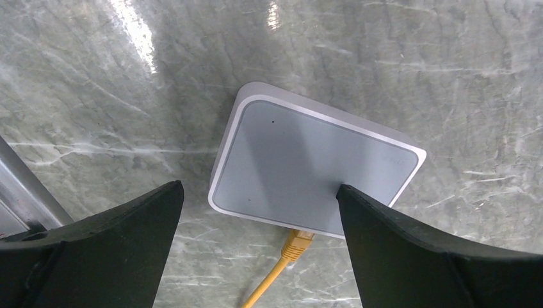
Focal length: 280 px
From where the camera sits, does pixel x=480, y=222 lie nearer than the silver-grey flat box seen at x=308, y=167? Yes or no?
no
